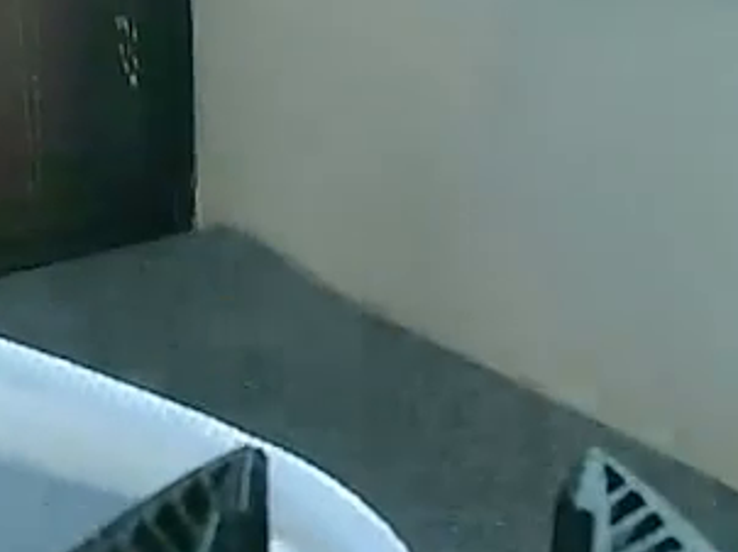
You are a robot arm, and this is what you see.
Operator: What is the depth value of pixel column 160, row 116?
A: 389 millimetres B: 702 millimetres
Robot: B
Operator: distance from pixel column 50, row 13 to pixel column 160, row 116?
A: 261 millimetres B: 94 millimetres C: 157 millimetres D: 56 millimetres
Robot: B
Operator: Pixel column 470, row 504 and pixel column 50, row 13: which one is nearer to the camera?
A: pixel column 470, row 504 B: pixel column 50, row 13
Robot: A
